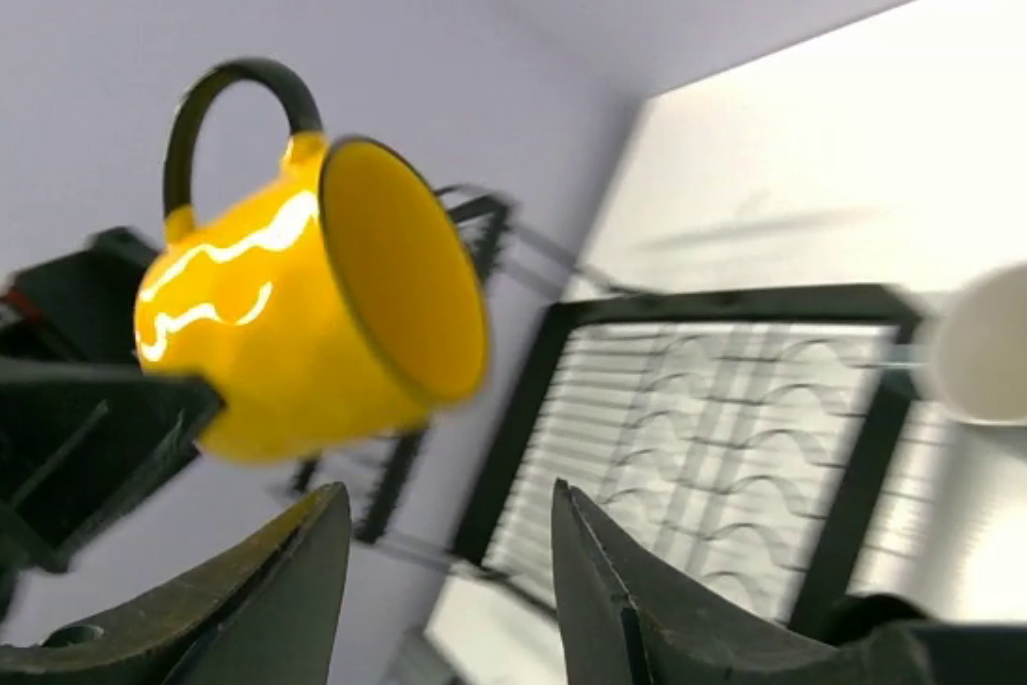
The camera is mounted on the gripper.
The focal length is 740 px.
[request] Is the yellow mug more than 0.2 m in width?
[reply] no
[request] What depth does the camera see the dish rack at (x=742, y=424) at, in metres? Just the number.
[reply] 0.563
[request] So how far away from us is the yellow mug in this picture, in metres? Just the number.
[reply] 0.191
